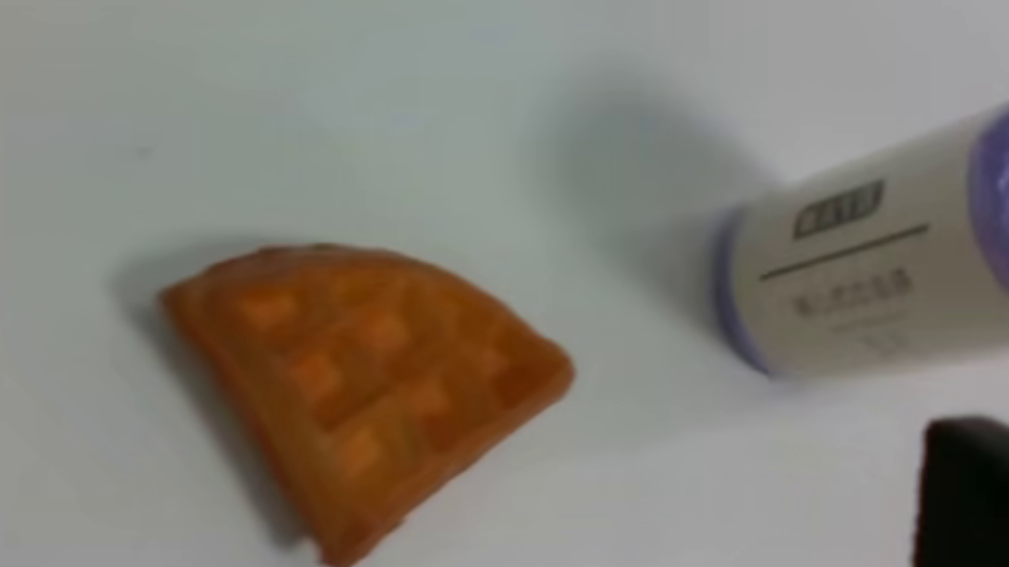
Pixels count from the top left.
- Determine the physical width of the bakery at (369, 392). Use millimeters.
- roughly 71 millimeters
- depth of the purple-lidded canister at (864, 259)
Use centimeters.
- roughly 32.0 centimeters
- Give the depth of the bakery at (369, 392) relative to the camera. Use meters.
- roughly 0.295 meters
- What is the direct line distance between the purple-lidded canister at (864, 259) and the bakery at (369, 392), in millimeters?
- roughly 136 millimeters
